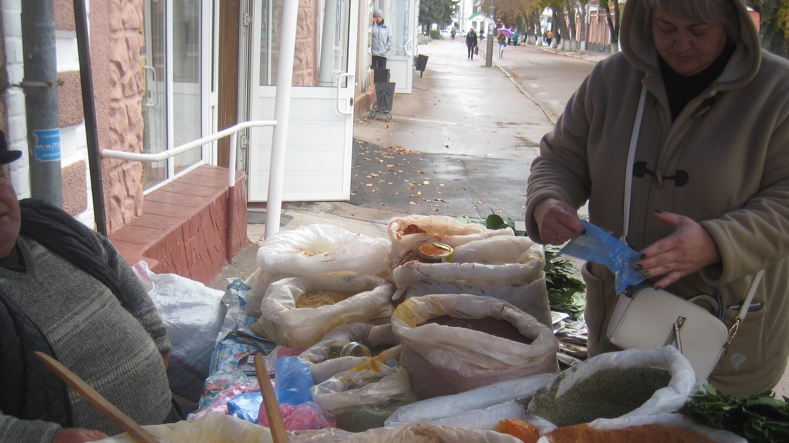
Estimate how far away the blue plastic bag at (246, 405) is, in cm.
242.6
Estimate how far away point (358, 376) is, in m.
2.377
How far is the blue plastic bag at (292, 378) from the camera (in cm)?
250.2
